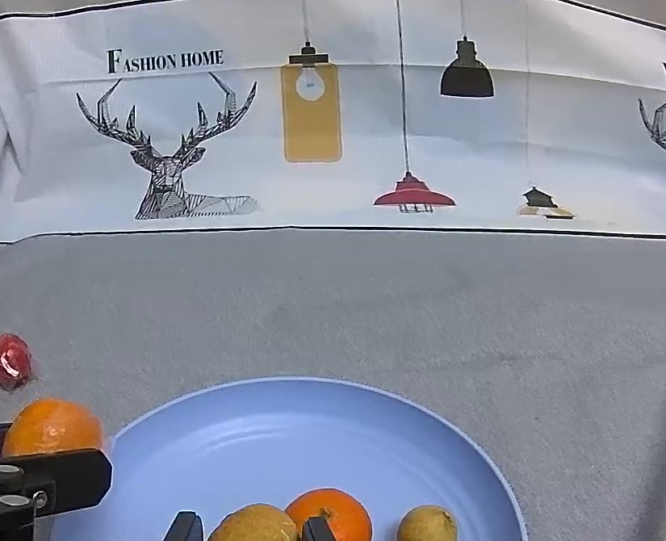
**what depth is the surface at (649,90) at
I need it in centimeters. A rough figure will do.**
61 cm.

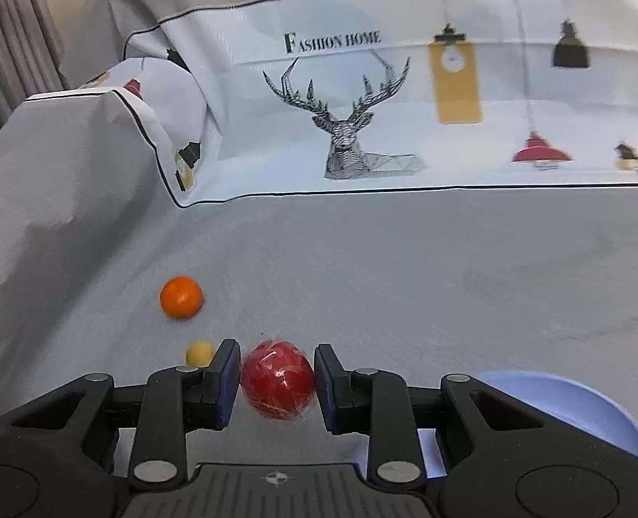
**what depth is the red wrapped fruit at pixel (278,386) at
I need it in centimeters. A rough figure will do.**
13 cm.

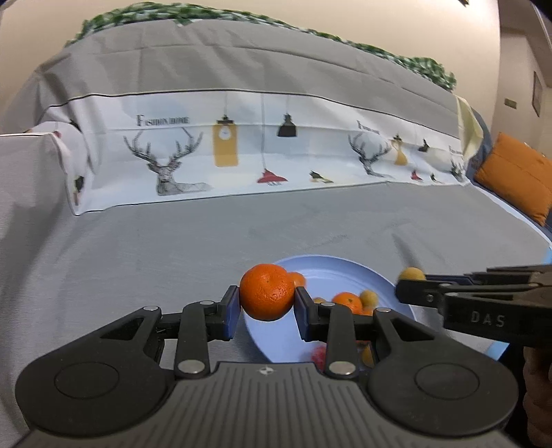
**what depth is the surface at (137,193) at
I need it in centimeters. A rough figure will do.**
50 cm.

